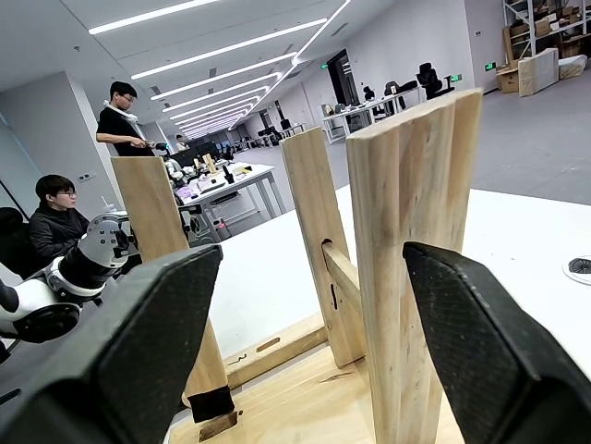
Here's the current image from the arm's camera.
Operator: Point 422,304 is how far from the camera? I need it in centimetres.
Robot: 8.7 cm
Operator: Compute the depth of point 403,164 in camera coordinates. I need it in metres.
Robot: 0.089 m
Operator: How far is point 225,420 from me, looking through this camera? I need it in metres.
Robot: 0.263 m
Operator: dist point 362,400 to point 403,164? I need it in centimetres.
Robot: 21.8 cm
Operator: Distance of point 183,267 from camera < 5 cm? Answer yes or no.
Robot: no
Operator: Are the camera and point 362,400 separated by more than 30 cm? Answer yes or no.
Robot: no
